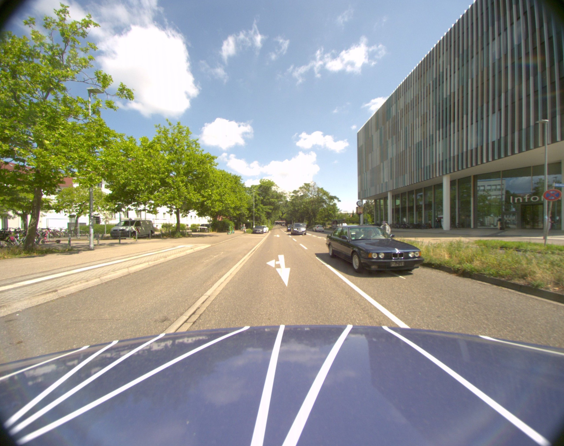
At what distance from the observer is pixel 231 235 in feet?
92.3

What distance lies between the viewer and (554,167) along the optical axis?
25082mm

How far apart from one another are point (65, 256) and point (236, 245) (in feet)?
29.7

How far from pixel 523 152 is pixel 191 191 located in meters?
32.3

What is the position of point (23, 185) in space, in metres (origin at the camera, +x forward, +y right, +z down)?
(8.80, -11.32, -1.63)

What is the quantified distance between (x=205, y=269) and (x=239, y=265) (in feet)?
4.45

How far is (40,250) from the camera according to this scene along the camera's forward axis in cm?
979

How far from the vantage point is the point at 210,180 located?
2428 cm

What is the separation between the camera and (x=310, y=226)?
70481mm

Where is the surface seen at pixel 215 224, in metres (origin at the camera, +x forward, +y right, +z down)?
(35.51, -11.77, 0.22)

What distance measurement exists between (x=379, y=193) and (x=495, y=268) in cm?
4654

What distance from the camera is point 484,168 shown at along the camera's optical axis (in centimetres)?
2537

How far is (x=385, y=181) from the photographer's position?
44.1 metres

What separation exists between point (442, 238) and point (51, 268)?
26.7m

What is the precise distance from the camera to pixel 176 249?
38.9 ft

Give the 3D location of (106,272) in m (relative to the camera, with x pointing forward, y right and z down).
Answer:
(6.26, -5.51, 1.54)

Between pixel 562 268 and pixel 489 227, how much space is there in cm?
3340

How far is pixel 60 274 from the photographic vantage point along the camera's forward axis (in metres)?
5.99

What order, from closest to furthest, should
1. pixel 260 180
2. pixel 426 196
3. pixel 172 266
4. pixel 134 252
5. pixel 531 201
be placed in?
pixel 172 266 < pixel 134 252 < pixel 531 201 < pixel 426 196 < pixel 260 180

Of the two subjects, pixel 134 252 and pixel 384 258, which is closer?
pixel 384 258

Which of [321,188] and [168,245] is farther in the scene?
[321,188]

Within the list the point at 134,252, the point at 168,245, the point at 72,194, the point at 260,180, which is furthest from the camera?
the point at 260,180

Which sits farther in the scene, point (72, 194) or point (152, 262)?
point (72, 194)
